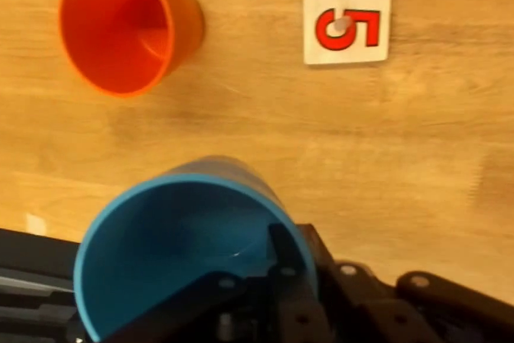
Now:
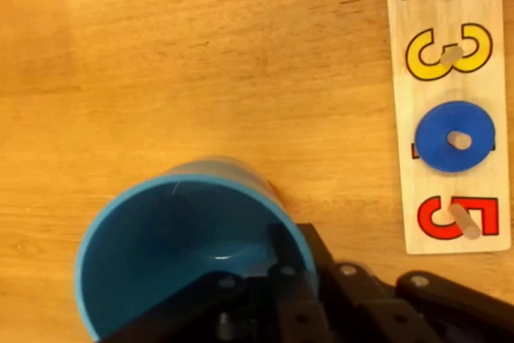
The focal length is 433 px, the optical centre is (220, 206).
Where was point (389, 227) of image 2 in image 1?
[294, 42]
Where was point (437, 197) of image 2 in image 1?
[332, 10]
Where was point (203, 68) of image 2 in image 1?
out of view
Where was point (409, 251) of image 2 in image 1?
[306, 60]
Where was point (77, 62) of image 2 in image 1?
out of view
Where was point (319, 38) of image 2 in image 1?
out of view
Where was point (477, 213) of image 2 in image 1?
[363, 25]
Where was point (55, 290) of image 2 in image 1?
[6, 105]
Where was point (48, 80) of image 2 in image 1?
out of view
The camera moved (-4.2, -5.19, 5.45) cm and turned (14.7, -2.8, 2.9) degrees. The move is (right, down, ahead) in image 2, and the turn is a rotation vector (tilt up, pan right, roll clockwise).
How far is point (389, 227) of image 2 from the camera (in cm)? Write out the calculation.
Same point in image 1: (294, 42)
Lens distortion: small
Corrected for the turn = (294, 42) rotated by (-14.7, 2.8, -2.9) degrees = (306, 155)
Shift in x = 306 - 389 = -83 px
Pixels from centre = 306 - 220 = 86 px
Depth = (focal length · move right - pixels from centre · move ahead) / shift = (433 · (-4.2) - 86 · 5.45) / (-83) = (-1818.6 - 468.7) / (-83) = -2287.3 / (-83) = 27.6 cm
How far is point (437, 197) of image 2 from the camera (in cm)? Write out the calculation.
Same point in image 1: (332, 10)
Lens distortion: small
Corrected for the turn = (332, 10) rotated by (-14.7, 2.8, -2.9) degrees = (338, 125)
Shift in x = 338 - 437 = -99 px
Pixels from centre = 338 - 220 = 118 px
Depth = (focal length · move right - pixels from centre · move ahead) / shift = (433 · (-4.2) - 118 · 5.45) / (-99) = (-1818.6 - 643.1) / (-99) = -2461.7 / (-99) = 24.9 cm
